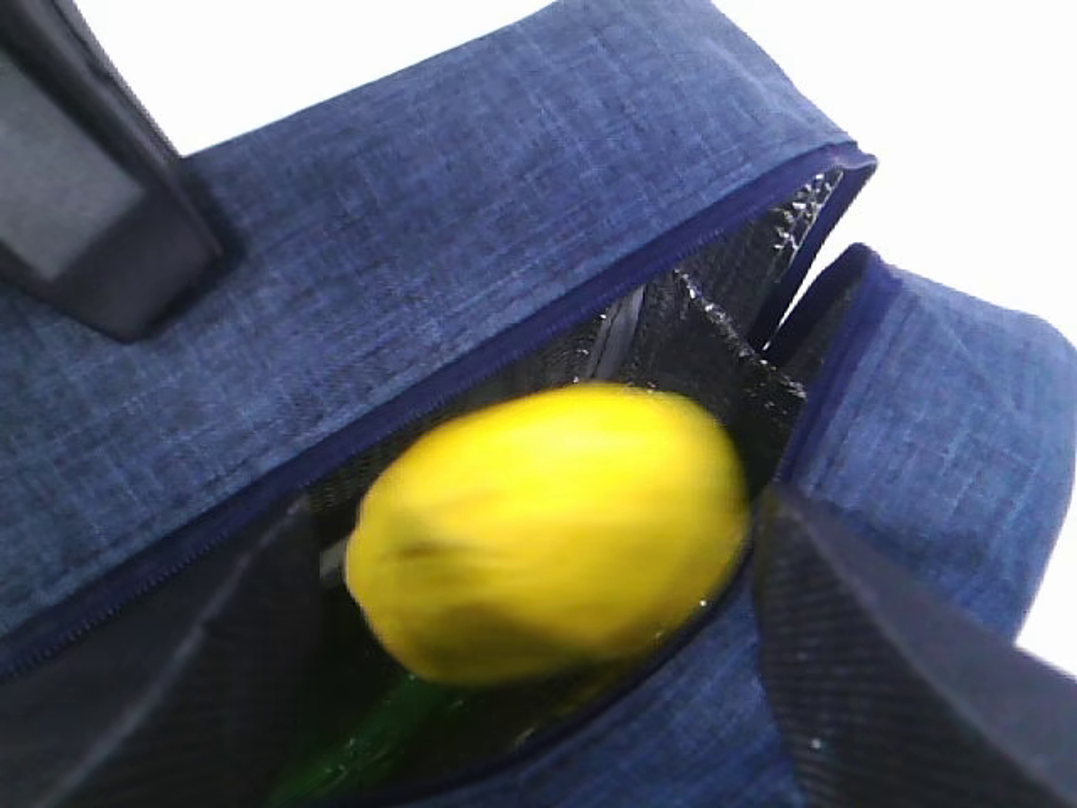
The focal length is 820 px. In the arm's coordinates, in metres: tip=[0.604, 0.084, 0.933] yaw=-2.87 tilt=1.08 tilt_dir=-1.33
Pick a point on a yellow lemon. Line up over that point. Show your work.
Yellow lemon: pixel (549, 556)
Where the gripper would land: (534, 546)
Error right in the picture ~ 0.003 m
Error up in the picture ~ -0.001 m
Picture right, in the arm's axes = (cos(yaw), sin(yaw)) = (cos(-2.87), sin(-2.87)) = (-0.963, -0.268)
Picture up, in the arm's axes = (-sin(yaw), cos(yaw)) = (0.268, -0.963)
Move = error right * picture right + error up * picture up = 0.003 * (-0.963, -0.268) + (-0.001) * (0.268, -0.963) = (-0.003, 0.000) m
New position = tip + move = (0.604, 0.084) + (-0.003, 0.000) = (0.601, 0.084) m
Distance to move = sqrt((-0.003)**2 + 0.000**2) = 0.003 m
Lined up before moving (within 0.02 m)? 0.003 < 0.02, so yes
